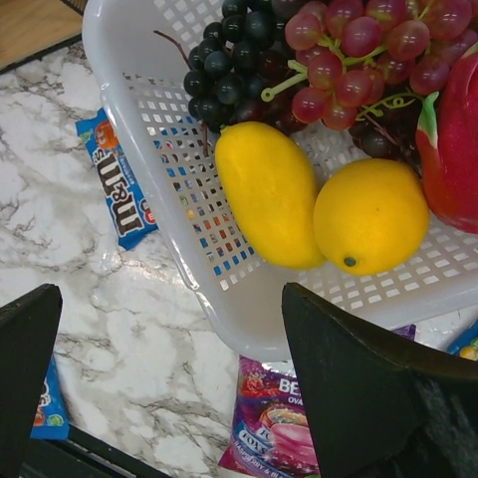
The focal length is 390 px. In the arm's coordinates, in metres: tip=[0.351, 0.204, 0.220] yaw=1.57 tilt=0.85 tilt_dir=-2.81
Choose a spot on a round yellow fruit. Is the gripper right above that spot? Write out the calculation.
Round yellow fruit: at (371, 214)
Spot straight below the gripper: (250, 250)
Error right in the image ~ 0.079 m
Error up in the image ~ 0.027 m
Image right, in the arm's axes = (cos(yaw), sin(yaw)) = (cos(1.57), sin(1.57)) = (0.001, 1.000)
Image up, in the arm's axes = (-sin(yaw), cos(yaw)) = (-1.000, 0.001)
Move = error right * image right + error up * image up = 0.079 * (0.001, 1.000) + 0.027 * (-1.000, 0.001) = (-0.027, 0.079) m
Target = tip + move = (0.351, 0.204) + (-0.027, 0.079) = (0.324, 0.283) m
Distance to move = sqrt((-0.027)**2 + 0.079**2) = 0.083 m
Lined up (within 0.02 m)? 0.083 >= 0.02, so no
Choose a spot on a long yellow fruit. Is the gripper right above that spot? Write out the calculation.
Long yellow fruit: at (267, 195)
Spot straight below the gripper: (250, 250)
Error right in the image ~ 0.016 m
Error up in the image ~ 0.040 m
Image right, in the arm's axes = (cos(yaw), sin(yaw)) = (cos(1.57), sin(1.57)) = (0.001, 1.000)
Image up, in the arm's axes = (-sin(yaw), cos(yaw)) = (-1.000, 0.001)
Move = error right * image right + error up * image up = 0.016 * (0.001, 1.000) + 0.040 * (-1.000, 0.001) = (-0.040, 0.016) m
Target = tip + move = (0.351, 0.204) + (-0.040, 0.016) = (0.311, 0.220) m
Distance to move = sqrt((-0.040)**2 + 0.016**2) = 0.043 m
Lined up (within 0.02 m)? 0.043 >= 0.02, so no
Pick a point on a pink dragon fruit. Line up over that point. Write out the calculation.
Pink dragon fruit: at (462, 139)
Spot straight below the gripper: (250, 250)
Error right in the image ~ 0.116 m
Error up in the image ~ 0.063 m
Image right, in the arm's axes = (cos(yaw), sin(yaw)) = (cos(1.57), sin(1.57)) = (0.001, 1.000)
Image up, in the arm's axes = (-sin(yaw), cos(yaw)) = (-1.000, 0.001)
Move = error right * image right + error up * image up = 0.116 * (0.001, 1.000) + 0.063 * (-1.000, 0.001) = (-0.063, 0.116) m
Target = tip + move = (0.351, 0.204) + (-0.063, 0.116) = (0.288, 0.320) m
Distance to move = sqrt((-0.063)**2 + 0.116**2) = 0.132 m
Already lined up (within 0.02 m)? 0.132 >= 0.02, so no
